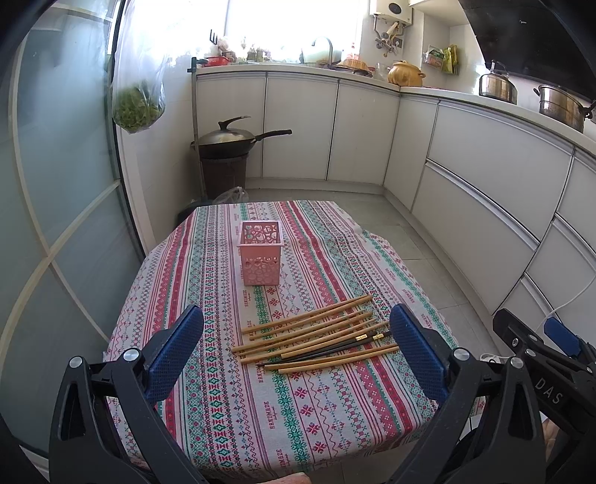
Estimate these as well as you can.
**Question:** Towing the wok located at (x=222, y=143) and the bamboo chopstick located at (x=390, y=348) away from the lens together, is the wok located at (x=222, y=143) the trailing one?
**Answer:** no

**Question:** After turning this image a quarter turn counterclockwise, is the bamboo chopstick located at (x=390, y=348) below or above the wok located at (x=222, y=143)?
**Answer:** above

**Question:** Suppose the bamboo chopstick located at (x=390, y=348) and the wok located at (x=222, y=143) swapped spots. In the image, which side of the wok located at (x=222, y=143) would the bamboo chopstick located at (x=390, y=348) then be on: left or right?
**Answer:** left

